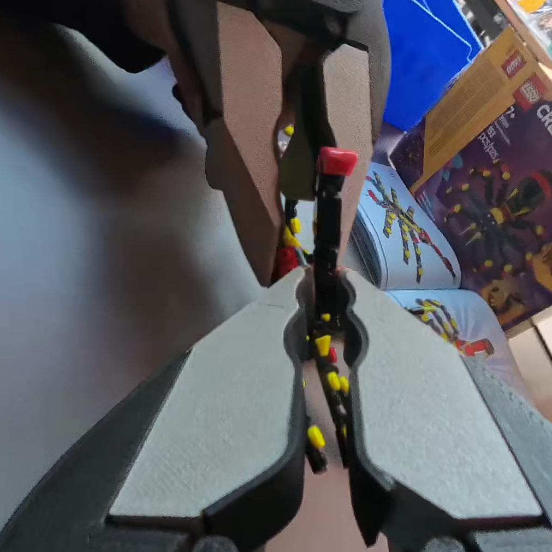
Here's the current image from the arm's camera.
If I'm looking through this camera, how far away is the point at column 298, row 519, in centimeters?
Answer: Estimated at 18.1 centimeters.
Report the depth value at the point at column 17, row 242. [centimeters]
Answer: Its depth is about 19.4 centimeters.
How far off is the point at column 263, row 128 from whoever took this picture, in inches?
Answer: 6.8 inches or so.
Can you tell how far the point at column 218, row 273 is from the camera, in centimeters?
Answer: Close to 23.7 centimeters.
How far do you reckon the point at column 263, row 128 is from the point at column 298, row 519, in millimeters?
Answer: Just about 161 millimeters.
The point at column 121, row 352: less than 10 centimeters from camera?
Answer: Nope.
